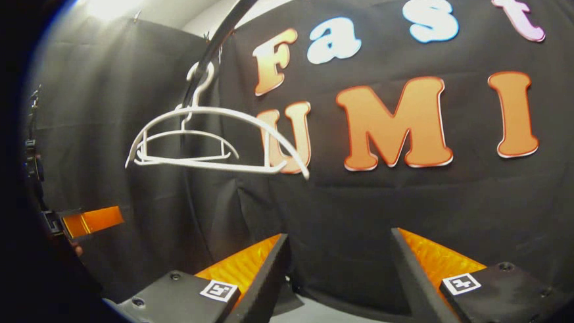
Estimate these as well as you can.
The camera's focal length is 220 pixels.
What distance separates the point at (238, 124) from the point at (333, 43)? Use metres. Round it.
Approximately 0.63 metres.

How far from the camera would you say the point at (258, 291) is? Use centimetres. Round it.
Approximately 8 centimetres.

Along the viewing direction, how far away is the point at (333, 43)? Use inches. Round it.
Approximately 26 inches.

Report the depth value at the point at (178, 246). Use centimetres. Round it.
Approximately 87 centimetres.

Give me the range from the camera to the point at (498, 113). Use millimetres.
Approximately 348 millimetres.

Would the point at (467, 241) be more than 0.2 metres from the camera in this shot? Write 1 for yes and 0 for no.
1

